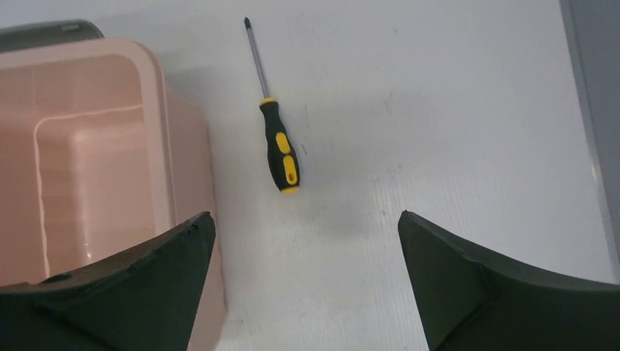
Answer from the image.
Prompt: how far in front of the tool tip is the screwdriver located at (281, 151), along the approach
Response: about 144 millimeters

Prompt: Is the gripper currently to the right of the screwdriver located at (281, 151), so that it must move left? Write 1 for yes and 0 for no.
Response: 1

